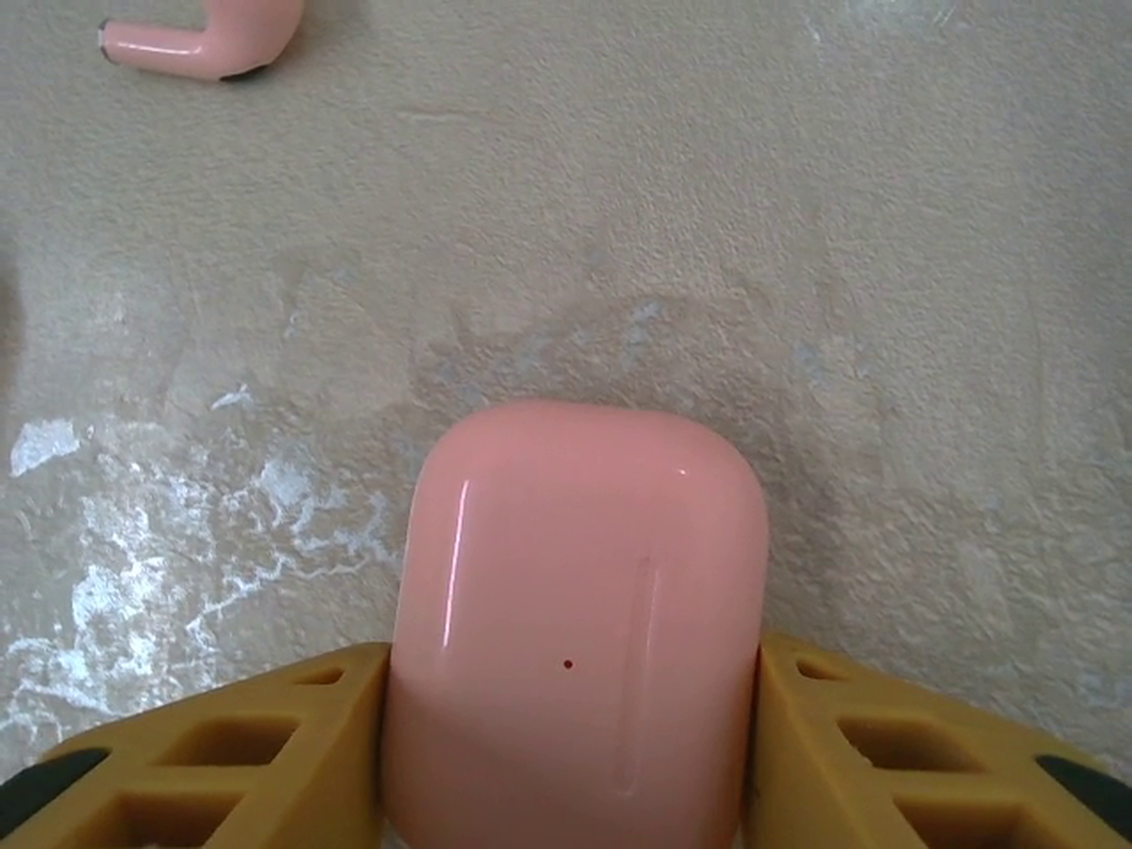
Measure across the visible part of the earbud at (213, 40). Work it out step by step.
True size ≈ 2.9 cm
Edge pixels: (99, 40), (290, 40)
Size in pixels = 290 - 99 = 191 px
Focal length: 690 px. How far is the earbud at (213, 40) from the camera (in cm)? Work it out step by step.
Distance from the camera = focal length · true size / size in pixels = 690 · 2.9 / 191 = 10.5 cm
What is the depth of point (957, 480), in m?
0.097
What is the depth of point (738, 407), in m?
0.099
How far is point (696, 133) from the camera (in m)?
0.104
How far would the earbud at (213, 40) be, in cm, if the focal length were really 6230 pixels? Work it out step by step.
Distance from the camera = focal length · true size / size in pixels = 6230 · 2.9 / 191 = 94.6 cm
